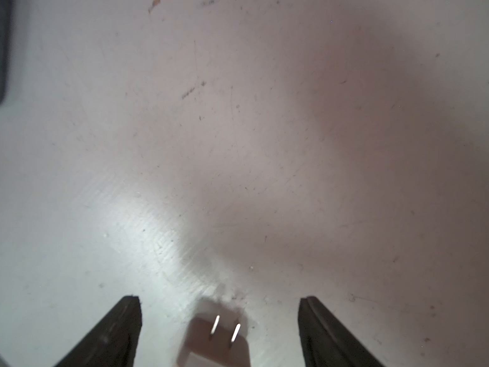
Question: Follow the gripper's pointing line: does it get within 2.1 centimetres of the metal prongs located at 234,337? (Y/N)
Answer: N

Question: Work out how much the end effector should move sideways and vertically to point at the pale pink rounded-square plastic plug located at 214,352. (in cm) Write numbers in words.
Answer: One centimetre left; four centimetres down

